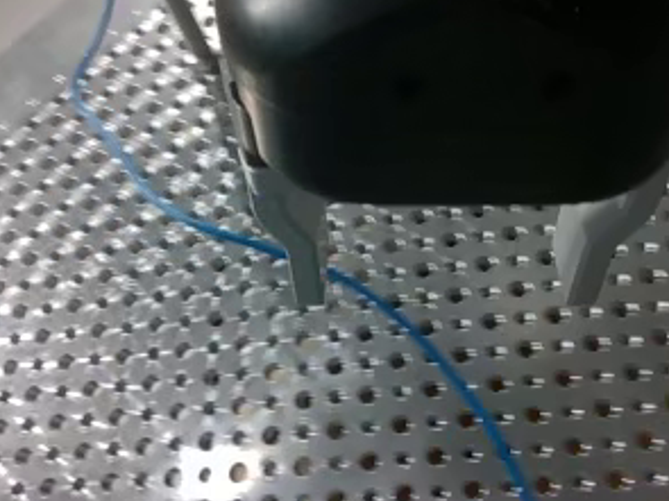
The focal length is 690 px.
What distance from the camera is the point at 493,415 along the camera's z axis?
0.284 metres

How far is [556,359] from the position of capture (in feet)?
0.941

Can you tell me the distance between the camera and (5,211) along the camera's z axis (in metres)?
0.380

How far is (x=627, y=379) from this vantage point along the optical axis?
278 millimetres

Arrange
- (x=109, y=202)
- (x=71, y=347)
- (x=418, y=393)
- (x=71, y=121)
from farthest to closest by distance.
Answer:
1. (x=71, y=121)
2. (x=109, y=202)
3. (x=71, y=347)
4. (x=418, y=393)

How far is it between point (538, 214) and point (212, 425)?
6.95 inches

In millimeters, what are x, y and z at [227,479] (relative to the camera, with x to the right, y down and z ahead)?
(-45, 97, 295)

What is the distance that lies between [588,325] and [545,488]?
0.233 ft

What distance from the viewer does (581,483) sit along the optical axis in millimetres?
266

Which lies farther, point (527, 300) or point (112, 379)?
point (112, 379)

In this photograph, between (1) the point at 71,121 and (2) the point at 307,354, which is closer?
(2) the point at 307,354

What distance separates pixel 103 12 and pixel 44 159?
10.0 centimetres

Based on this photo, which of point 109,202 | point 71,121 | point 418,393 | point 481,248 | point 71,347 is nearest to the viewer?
point 418,393

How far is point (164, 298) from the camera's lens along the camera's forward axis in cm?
34.4

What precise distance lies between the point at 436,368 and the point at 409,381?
0.013 metres

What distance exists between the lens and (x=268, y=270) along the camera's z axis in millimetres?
333

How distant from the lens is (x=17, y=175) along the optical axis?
388 mm

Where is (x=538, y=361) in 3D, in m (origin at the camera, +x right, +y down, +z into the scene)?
(0.087, 0.048, 0.288)

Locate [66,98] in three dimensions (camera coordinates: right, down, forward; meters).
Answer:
(-0.150, -0.085, 0.405)

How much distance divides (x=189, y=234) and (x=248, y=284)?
1.65 inches

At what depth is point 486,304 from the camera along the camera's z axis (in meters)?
0.303

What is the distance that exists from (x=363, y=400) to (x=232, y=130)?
162 millimetres

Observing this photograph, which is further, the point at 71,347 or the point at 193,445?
the point at 71,347
